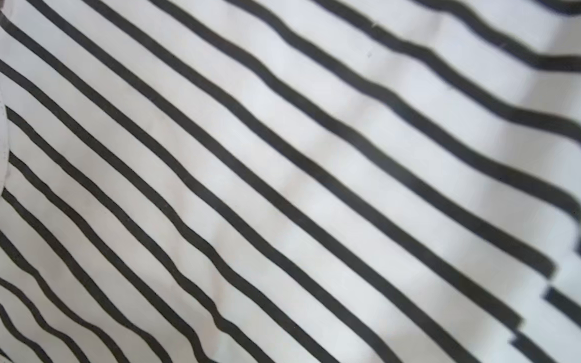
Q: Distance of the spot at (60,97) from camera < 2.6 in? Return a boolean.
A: false
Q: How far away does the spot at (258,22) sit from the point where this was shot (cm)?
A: approximately 16 cm
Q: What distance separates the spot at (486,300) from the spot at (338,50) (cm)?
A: approximately 11 cm
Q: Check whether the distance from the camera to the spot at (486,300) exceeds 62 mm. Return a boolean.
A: true
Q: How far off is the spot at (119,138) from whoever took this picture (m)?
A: approximately 0.16 m
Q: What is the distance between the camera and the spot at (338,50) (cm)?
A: approximately 16 cm
